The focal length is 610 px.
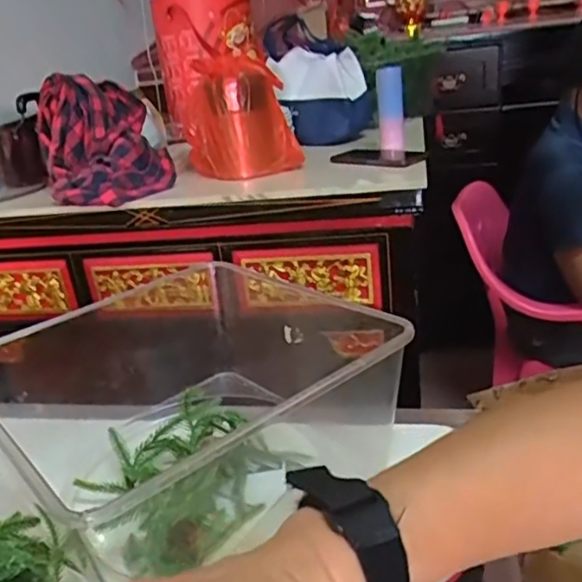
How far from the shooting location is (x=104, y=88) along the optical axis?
1169mm

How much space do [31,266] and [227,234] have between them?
0.396m

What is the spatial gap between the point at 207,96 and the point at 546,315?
0.894 m

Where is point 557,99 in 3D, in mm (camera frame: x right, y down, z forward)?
(713, -514, 1658)

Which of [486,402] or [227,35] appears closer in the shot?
[486,402]

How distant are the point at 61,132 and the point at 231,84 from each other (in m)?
0.342

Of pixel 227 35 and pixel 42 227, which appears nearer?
pixel 42 227

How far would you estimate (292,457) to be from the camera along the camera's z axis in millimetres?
578

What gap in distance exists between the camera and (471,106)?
178.7cm

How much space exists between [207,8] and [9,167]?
1.885ft

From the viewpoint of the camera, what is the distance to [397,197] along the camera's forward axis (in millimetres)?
931

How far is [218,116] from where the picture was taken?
103.0 centimetres

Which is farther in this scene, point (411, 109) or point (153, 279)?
point (411, 109)

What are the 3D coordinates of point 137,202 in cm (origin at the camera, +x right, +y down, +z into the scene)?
(-25.3, -14.5, 101.2)

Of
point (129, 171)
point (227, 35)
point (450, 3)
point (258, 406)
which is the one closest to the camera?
point (258, 406)

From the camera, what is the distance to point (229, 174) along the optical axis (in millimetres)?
1061

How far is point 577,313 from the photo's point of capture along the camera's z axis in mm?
1355

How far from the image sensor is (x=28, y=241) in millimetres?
1117

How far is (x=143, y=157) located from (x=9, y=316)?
41.5 centimetres

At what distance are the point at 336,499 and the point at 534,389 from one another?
3.386 feet

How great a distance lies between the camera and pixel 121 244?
109.9 cm

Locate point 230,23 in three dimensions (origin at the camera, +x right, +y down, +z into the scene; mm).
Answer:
(-137, -605, 1395)

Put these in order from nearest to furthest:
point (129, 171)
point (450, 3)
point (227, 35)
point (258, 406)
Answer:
point (258, 406)
point (129, 171)
point (227, 35)
point (450, 3)
